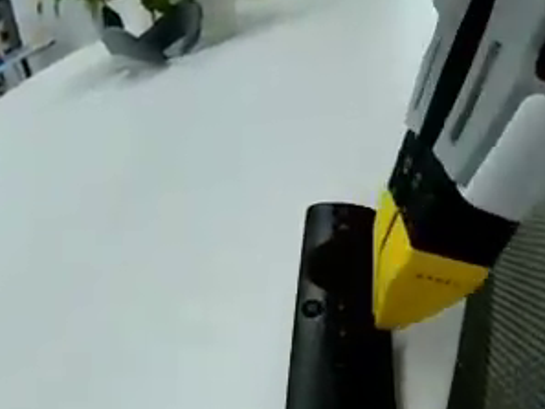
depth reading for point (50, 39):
245.7 centimeters
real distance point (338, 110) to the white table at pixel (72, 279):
23.6 centimeters
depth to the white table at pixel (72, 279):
21.0 centimeters
